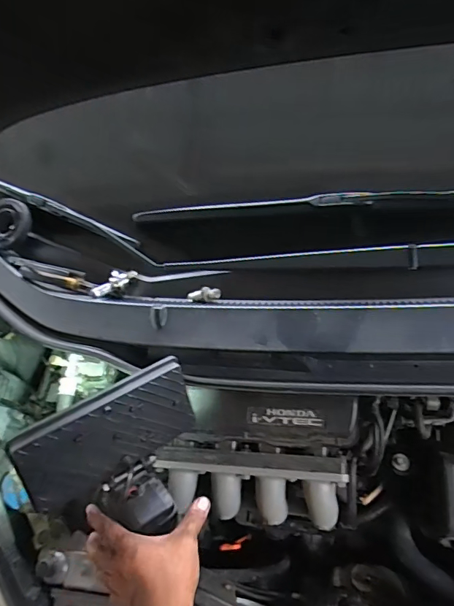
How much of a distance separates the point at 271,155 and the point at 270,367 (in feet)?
1.504

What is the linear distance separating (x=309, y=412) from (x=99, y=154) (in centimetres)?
57.5

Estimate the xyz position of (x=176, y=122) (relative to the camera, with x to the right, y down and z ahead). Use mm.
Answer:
(-91, -324, 778)

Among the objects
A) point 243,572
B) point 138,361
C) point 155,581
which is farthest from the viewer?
point 243,572

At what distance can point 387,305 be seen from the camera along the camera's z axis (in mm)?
538

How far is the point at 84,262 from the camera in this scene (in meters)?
0.714

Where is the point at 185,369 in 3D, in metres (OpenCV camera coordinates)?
(-0.059, 0.093, 0.608)

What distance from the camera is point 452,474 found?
58.7cm

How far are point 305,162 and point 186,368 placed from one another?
1.621 feet

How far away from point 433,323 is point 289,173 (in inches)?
18.50

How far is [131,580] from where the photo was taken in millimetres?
458

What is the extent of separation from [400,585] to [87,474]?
0.571 meters

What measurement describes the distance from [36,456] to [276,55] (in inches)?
19.06

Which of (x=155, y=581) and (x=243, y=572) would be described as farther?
(x=243, y=572)

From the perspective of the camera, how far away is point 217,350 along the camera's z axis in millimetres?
591

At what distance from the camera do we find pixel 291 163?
2.812ft

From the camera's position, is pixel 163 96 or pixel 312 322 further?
pixel 163 96

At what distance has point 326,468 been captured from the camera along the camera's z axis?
2.008 ft

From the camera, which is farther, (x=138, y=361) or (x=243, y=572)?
(x=243, y=572)

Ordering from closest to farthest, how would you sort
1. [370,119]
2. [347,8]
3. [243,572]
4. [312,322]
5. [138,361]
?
[347,8], [312,322], [138,361], [243,572], [370,119]

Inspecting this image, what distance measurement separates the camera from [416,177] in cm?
81.5

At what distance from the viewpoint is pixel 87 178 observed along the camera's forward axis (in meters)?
0.806

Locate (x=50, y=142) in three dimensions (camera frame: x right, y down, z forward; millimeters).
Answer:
(-305, -279, 752)
